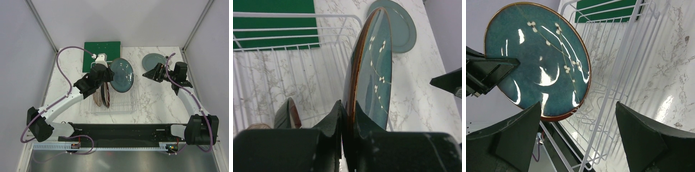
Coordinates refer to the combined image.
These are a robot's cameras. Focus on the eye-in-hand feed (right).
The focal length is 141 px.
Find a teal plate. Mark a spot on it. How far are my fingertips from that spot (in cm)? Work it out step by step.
Where the fingertips would meet: at (578, 106), depth ≈ 14.9 cm
Teal plate: at (537, 57), depth ≈ 26.5 cm
Ahead = object depth - fingertip depth = 26.5 - 14.9 = 11.6 cm
Right of the fingertips ≈ -7.8 cm
Down from the fingertips ≈ -7.5 cm
Total distance = sqrt(ahead^2 + right^2 + down^2) = sqrt(11.6^2 + (-7.8)^2 + (-7.5)^2) = 15.9 cm
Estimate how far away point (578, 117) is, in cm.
48.3
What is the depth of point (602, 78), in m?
0.425
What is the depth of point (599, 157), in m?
0.371
